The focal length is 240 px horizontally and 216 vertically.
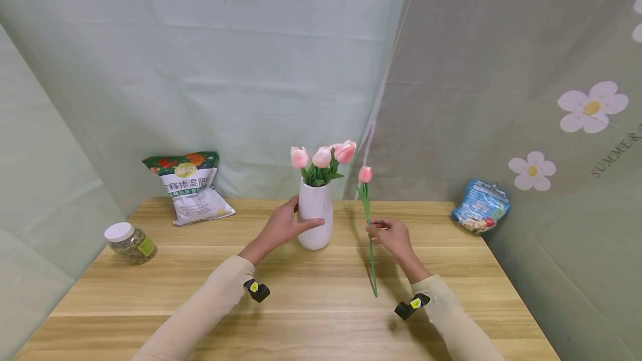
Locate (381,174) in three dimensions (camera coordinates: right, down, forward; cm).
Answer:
(15.3, -2.2, 70.8)

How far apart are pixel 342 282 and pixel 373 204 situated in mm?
291

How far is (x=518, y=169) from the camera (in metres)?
0.61

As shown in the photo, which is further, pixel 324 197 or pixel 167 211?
pixel 167 211

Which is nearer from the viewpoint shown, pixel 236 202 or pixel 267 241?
pixel 267 241

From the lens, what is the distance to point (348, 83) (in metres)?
0.52

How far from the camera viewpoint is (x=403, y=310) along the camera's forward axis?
1.468ft

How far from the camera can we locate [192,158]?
0.63 m

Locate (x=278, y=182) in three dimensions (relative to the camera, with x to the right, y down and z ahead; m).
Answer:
(-0.157, 0.005, 0.703)

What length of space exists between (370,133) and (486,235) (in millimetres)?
511

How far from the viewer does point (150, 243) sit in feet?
1.81

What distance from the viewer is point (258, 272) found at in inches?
22.18

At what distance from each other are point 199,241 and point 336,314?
0.40 meters

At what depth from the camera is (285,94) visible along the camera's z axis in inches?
20.74

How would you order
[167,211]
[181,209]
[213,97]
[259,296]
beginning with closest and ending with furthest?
1. [259,296]
2. [213,97]
3. [181,209]
4. [167,211]

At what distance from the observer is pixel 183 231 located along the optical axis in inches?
25.15

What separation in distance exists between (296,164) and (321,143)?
0.21 metres

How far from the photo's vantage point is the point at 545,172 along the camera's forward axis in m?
0.54

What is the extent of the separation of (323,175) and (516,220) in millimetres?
566

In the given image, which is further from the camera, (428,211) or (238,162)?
(428,211)

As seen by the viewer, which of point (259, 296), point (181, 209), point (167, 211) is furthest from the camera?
point (167, 211)

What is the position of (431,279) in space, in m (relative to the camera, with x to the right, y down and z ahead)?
(0.191, 0.207, 0.447)

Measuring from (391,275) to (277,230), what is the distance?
319mm
